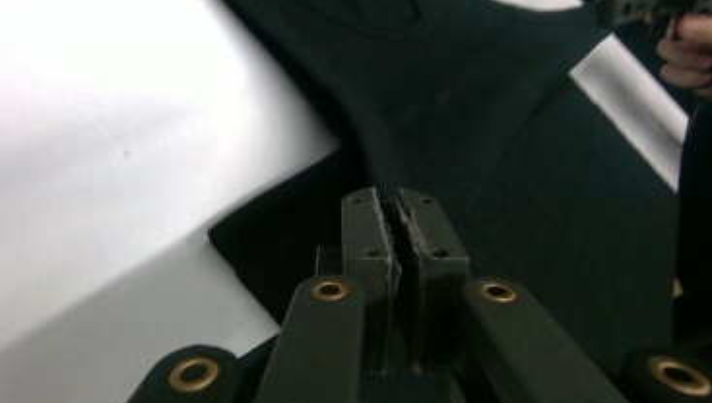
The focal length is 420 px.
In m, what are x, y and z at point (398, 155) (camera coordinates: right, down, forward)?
(0.020, -0.021, 0.198)

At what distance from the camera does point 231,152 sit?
160 mm

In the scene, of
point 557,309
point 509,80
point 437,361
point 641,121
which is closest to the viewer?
point 437,361

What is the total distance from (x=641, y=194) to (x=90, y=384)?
39.0 cm

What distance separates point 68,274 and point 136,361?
3.0 centimetres

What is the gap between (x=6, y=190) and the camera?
0.376 feet

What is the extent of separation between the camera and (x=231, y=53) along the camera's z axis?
183mm

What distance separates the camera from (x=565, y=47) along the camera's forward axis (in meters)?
0.384

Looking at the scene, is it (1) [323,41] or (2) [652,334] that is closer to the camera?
(1) [323,41]

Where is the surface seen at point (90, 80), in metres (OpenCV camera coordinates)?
(-0.092, -0.042, 0.143)

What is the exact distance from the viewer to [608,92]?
425mm

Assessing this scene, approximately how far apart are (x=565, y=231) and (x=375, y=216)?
0.679ft

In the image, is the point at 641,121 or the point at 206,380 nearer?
the point at 206,380

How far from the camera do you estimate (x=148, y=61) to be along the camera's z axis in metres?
0.159

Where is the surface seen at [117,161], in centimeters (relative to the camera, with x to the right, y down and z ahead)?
(-7.8, -1.3, 13.5)

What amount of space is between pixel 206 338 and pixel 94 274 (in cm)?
3.6

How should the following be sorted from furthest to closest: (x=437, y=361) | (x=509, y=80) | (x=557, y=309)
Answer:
1. (x=509, y=80)
2. (x=557, y=309)
3. (x=437, y=361)

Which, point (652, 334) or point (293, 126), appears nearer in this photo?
point (293, 126)

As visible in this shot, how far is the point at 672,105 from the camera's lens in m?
0.532

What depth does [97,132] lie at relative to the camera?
0.136 m

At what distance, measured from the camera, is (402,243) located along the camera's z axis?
9.0 centimetres

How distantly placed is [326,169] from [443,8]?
0.197 m

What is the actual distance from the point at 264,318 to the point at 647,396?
106mm
